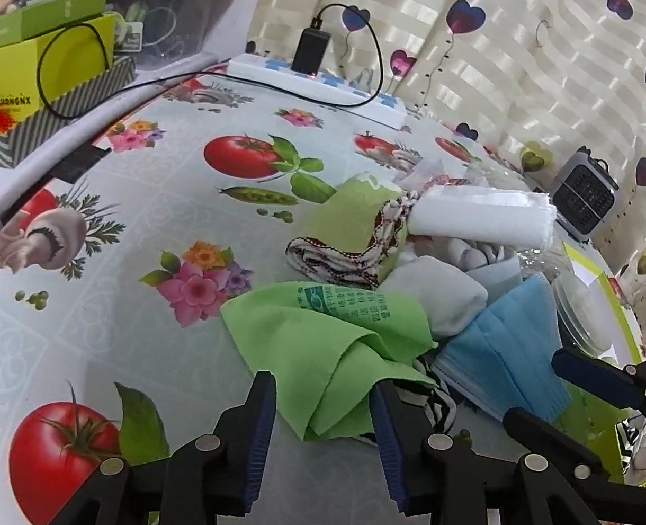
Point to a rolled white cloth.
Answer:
[480, 217]

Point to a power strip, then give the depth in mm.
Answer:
[316,85], 396 mm

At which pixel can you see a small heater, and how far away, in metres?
(583, 196), 0.417 metres

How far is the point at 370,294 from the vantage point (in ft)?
0.501

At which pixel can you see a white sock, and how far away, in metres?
[448, 296], 0.161 metres

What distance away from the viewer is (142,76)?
1.152ft

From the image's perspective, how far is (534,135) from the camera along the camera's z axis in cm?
50.2

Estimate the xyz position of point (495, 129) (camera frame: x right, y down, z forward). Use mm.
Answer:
(322, -259, 519)

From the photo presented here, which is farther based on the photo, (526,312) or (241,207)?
(241,207)

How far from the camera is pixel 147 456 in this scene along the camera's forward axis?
0.337 feet

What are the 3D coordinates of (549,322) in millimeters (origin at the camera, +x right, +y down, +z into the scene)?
(132, 32, 155)

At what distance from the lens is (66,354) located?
0.115 metres

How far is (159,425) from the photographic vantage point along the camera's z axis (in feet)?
0.372

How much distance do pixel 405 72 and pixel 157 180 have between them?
465 mm

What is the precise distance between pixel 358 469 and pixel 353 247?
11.4 cm

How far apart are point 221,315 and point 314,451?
8.1 cm

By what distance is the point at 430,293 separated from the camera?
0.162m

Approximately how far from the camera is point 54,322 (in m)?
0.122

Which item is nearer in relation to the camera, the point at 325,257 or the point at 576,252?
the point at 325,257

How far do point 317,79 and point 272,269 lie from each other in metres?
0.342

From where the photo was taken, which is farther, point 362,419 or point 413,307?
point 413,307

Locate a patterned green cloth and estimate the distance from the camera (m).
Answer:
[353,233], 0.183 m
